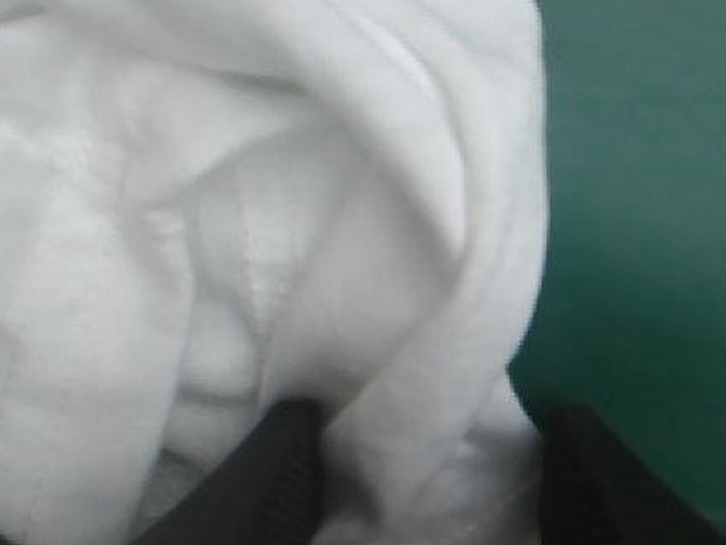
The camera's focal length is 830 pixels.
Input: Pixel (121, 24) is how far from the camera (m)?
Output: 0.108 metres
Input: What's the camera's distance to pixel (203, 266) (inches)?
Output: 4.6 inches
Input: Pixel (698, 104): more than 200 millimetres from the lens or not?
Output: no
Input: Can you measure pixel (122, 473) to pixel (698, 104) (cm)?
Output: 9.5 centimetres
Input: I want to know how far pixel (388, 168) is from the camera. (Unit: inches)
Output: 4.0 inches
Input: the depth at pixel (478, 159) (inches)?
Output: 4.0 inches
